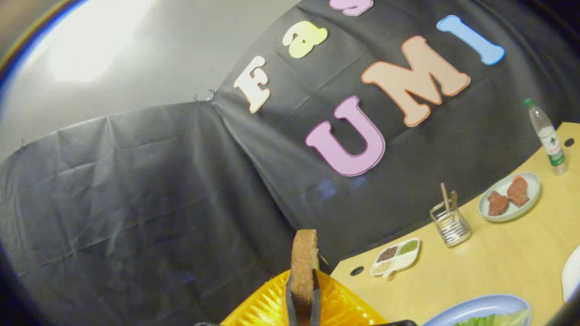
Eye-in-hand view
1. Based on this photo, what's the distance between the spot at <401, 260> and the spot at <479, 237>?
a) 17.1 inches b) 9.7 inches
b
2. Based on this photo, what's the distance between the spot at <181, 153> and the spot at <322, 68>?
a) 6.9 inches b) 3.2 inches c) 32.0 inches d) 14.9 inches
c
3. Based on this photo, what's the distance between the spot at <233, 225> and the spot at <408, 193>?
a) 29.5 inches b) 49.3 inches
a
4. camera to the spot at <479, 237> distance pls
a) 32.2 inches b) 20.3 inches c) 12.8 inches
c
5. Tell me the distance between the camera and the spot at <154, 239>.
a) 13.1 inches b) 24.1 inches
b
6. Between the spot at <181, 153> and the spot at <408, 193>, which is at greater depth?
a) the spot at <408, 193> b) the spot at <181, 153>
b
